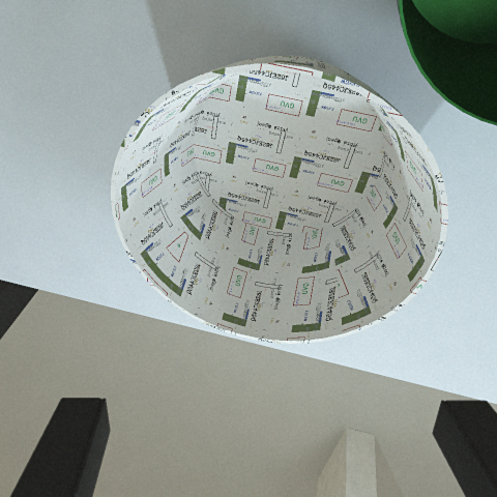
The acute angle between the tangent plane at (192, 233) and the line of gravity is 14°.
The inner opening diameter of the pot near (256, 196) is 8.9 inches.
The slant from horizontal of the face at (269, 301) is 77°.
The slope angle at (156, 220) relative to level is 77°.
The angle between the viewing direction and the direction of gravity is 39°.
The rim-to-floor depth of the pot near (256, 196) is 4.6 inches.
